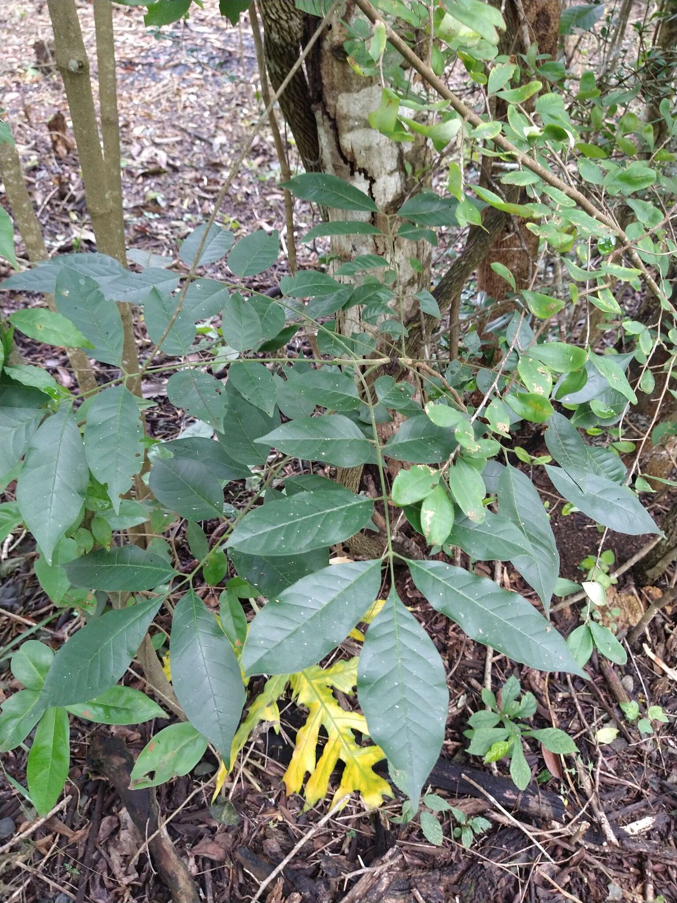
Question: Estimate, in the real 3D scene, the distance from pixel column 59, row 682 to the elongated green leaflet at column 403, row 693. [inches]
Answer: Best guess: 9.4 inches.

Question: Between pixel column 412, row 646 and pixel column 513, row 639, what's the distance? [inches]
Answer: Looks like 2.5 inches.

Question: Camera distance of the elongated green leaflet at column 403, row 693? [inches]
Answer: It's 17.4 inches away.

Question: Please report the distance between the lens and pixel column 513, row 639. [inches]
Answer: It's roughly 18.3 inches from the lens.

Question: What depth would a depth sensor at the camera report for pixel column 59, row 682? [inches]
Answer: Maybe 20.3 inches.

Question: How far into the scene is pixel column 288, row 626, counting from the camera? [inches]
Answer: That's 18.0 inches.

